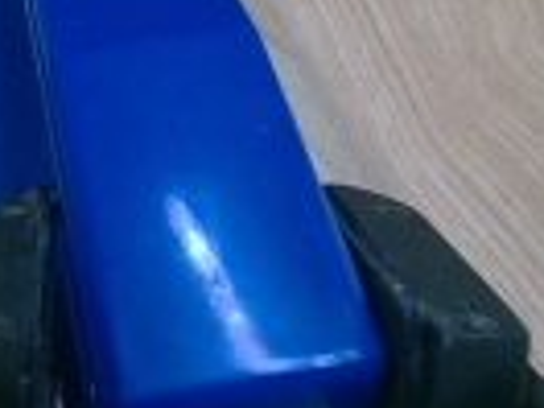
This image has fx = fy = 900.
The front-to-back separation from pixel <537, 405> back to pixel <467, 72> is 9.9 centimeters.
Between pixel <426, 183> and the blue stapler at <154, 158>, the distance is 7.7 centimeters.
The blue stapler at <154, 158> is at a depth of 9.0 centimeters.
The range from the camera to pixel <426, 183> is 15.8 centimeters.
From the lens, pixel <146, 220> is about 8.6 centimeters away.
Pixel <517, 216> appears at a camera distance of 15.6 centimeters.
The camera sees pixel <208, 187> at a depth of 8.9 centimeters.
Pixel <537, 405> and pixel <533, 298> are 7.9 centimeters apart.
